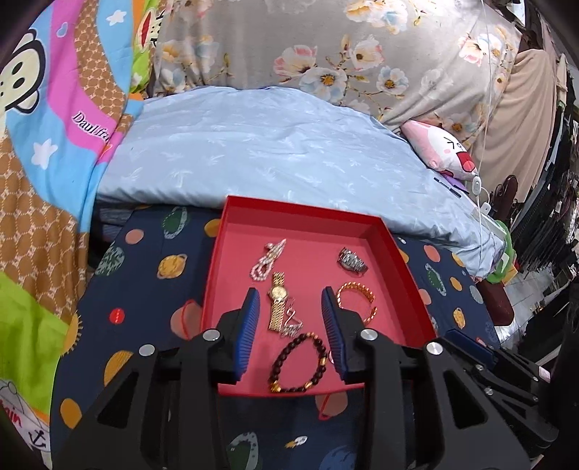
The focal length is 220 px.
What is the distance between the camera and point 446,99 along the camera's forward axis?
0.769 m

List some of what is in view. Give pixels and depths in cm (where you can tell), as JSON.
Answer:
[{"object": "silver watch", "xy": [351, 260], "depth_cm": 30.4}, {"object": "red tray", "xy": [300, 208], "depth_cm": 31.4}, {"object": "dark bead bracelet", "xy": [298, 361]}, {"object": "pearl bracelet", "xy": [267, 255]}, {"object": "gold watch", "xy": [278, 300], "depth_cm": 24.2}, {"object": "silver drop earring", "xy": [291, 323], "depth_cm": 22.8}]

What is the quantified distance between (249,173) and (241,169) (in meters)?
0.020

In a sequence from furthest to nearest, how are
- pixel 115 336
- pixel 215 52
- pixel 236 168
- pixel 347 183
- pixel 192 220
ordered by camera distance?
pixel 215 52
pixel 347 183
pixel 236 168
pixel 192 220
pixel 115 336

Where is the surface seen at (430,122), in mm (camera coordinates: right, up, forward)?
(749, 598, 899)

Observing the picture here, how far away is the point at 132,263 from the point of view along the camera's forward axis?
0.233m

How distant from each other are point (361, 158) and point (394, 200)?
204 mm

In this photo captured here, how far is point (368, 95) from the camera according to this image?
89.6 cm

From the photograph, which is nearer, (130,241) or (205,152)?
(130,241)

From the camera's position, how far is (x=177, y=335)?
0.613 feet

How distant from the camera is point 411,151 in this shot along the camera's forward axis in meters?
0.883

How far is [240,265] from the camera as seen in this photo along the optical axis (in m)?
0.272

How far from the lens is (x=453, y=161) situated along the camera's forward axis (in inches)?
30.03

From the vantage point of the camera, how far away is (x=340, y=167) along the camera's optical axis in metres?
0.483

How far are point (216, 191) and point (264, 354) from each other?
23.2 cm

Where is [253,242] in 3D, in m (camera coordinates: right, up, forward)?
(-0.049, -0.011, 0.304)

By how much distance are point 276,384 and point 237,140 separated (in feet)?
1.522

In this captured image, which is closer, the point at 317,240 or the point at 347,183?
the point at 317,240
